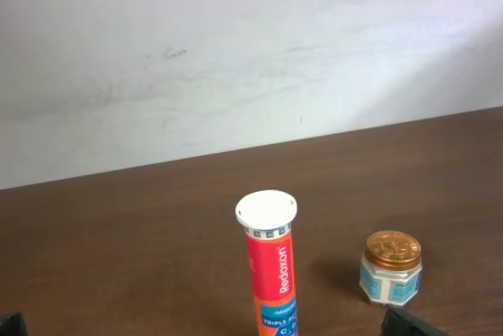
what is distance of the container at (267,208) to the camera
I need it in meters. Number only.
0.200
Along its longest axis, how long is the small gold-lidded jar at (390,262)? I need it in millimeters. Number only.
59
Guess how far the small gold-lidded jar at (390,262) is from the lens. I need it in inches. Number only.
10.7
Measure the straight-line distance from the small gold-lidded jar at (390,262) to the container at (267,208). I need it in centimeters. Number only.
13.4
